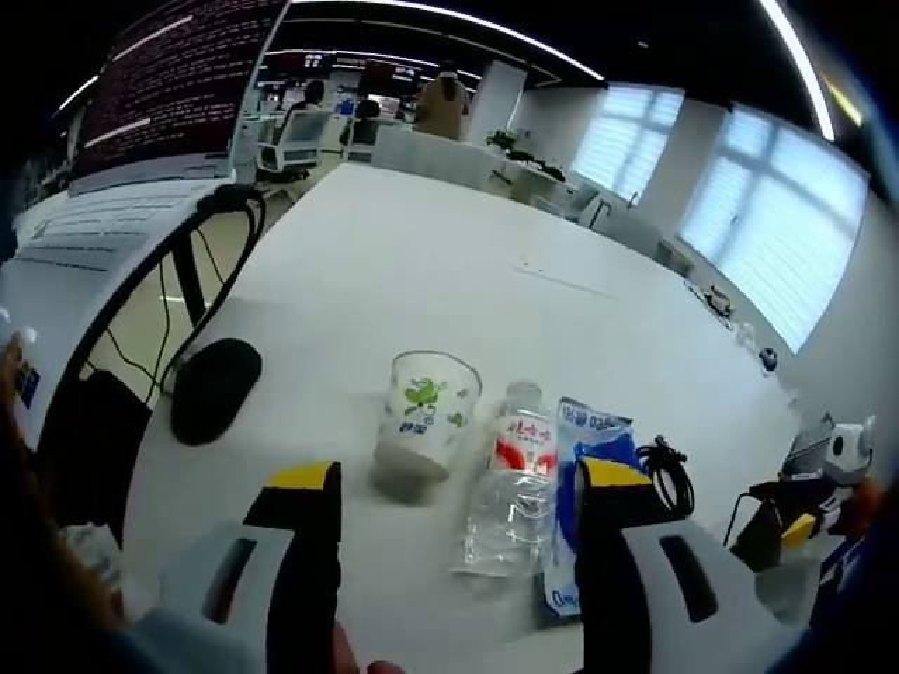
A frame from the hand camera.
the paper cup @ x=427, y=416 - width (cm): 5.8
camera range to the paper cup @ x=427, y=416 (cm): 18.0
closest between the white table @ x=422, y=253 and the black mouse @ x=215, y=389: black mouse
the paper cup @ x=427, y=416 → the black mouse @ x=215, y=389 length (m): 0.166
